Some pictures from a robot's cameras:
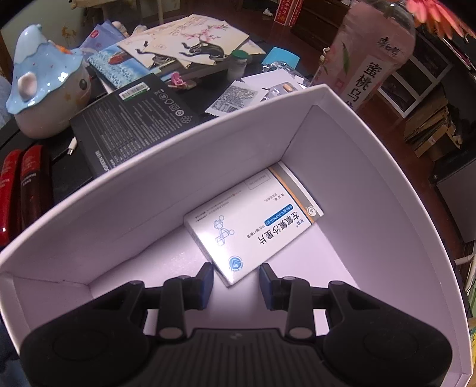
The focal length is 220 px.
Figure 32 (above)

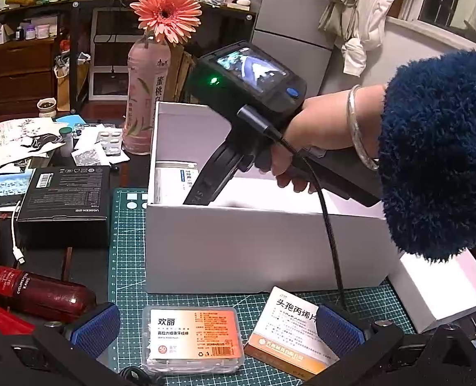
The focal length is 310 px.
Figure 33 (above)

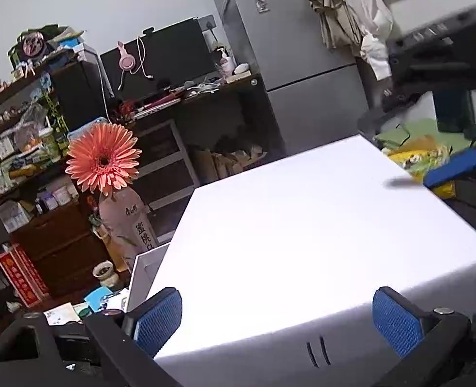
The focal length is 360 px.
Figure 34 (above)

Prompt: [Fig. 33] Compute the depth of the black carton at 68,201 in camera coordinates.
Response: ~11.5 in

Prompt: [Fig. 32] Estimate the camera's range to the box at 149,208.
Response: ~4.6 in

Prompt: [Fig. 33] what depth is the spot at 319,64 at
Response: ~66.6 in

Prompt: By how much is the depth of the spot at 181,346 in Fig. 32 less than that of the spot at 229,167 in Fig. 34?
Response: 68.3 in

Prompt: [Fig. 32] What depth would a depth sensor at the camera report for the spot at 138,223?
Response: ~4.8 in

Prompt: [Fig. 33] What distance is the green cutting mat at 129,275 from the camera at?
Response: ~11.3 in

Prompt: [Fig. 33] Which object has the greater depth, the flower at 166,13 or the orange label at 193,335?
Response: the flower

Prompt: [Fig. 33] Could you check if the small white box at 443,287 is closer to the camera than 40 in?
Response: yes

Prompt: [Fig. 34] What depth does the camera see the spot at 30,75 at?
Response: ~70.0 in

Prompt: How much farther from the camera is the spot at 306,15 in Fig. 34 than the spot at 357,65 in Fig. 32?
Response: 56.4 in

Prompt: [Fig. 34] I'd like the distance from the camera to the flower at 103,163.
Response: ~17.4 in

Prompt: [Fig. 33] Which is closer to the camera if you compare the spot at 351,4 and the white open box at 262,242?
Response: the white open box at 262,242

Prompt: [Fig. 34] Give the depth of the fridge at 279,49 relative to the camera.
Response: ~62.9 in

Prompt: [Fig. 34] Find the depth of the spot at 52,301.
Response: ~73.8 in

